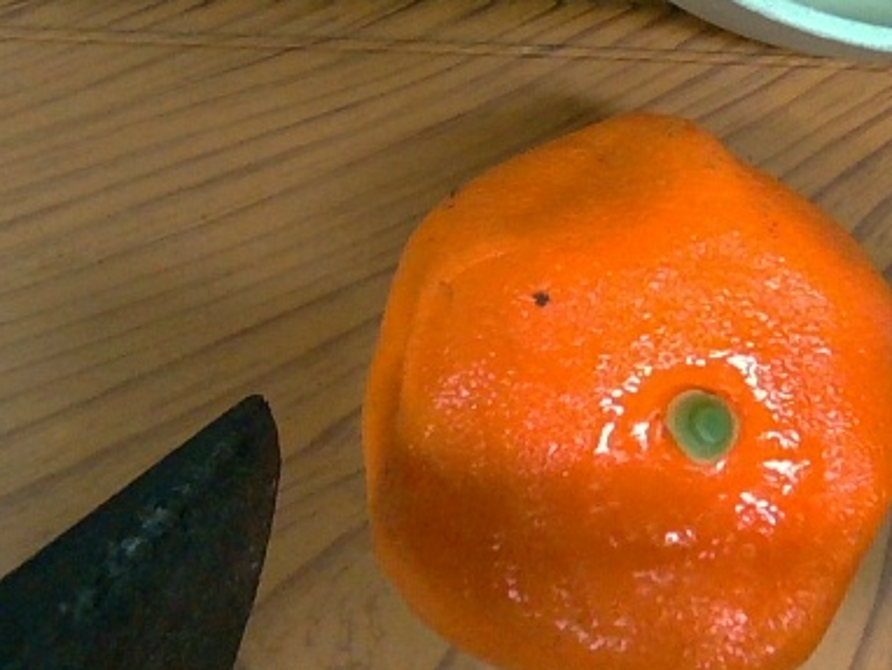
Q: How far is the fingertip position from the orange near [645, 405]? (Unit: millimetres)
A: ~6 millimetres
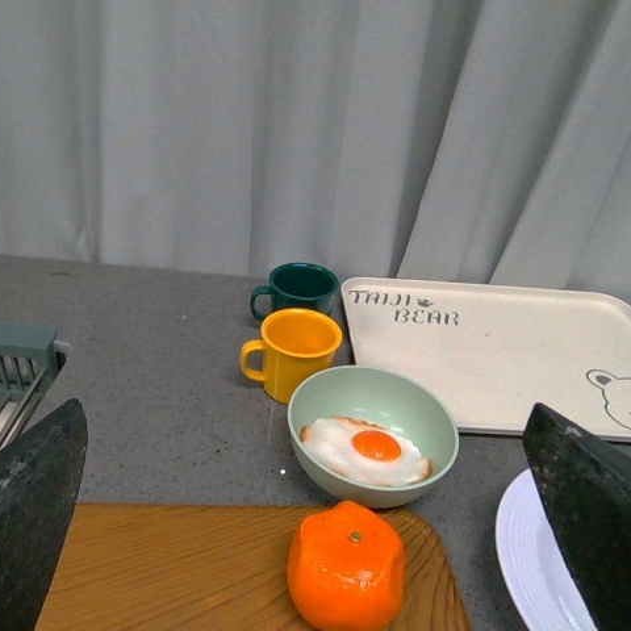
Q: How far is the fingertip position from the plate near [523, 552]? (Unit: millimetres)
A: ~334 millimetres
